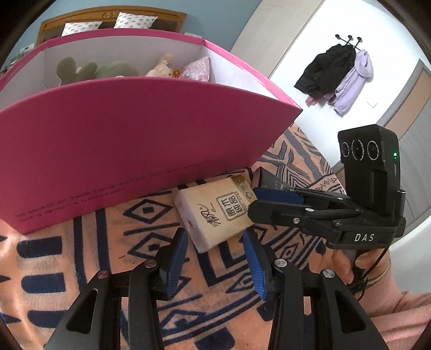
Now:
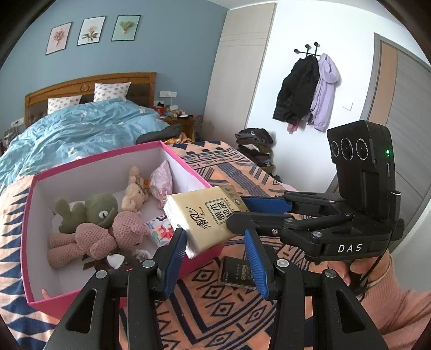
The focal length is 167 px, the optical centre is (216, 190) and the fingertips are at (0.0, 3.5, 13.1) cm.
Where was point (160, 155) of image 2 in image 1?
[201, 53]
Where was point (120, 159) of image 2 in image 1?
[153, 42]
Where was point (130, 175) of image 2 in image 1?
[162, 59]
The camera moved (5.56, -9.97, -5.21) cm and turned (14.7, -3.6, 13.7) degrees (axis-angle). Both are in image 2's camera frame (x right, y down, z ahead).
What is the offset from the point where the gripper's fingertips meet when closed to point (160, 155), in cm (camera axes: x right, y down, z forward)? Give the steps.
Match in image 1: (201, 53)
Lens distortion: too large to triangulate
Estimated depth ~ 34.1 cm
Right of the camera ~ -12.1 cm
Down from the camera ~ -7.5 cm
Offset = (right, down, depth) - fingertips = (-12.1, -7.5, 34.1) - (0.0, 3.5, 13.1) = (-12.1, -11.0, 21.0) cm
If I closed now, would that point be between the fingertips? no
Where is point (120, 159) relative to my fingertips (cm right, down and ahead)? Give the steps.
Match in image 1: (153, 42)
Lens distortion: too large to triangulate
Estimated depth ~ 28.6 cm
Right of the camera ~ -19.1 cm
Down from the camera ~ -6.0 cm
Offset = (right, down, depth) - fingertips = (-19.1, -6.0, 28.6) - (0.0, 3.5, 13.1) = (-19.1, -9.5, 15.5) cm
If I closed now, would that point be between the fingertips? no
